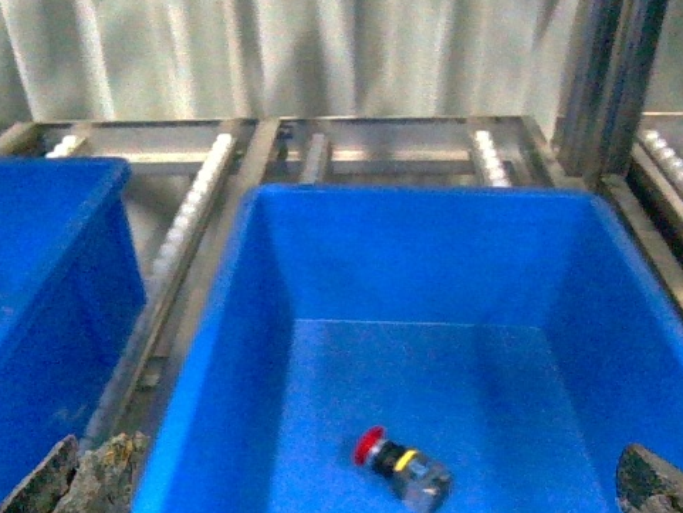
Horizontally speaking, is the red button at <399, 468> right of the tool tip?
Yes
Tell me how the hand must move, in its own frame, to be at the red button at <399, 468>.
2.0 inches to the right, 10.2 inches down, 10.5 inches forward
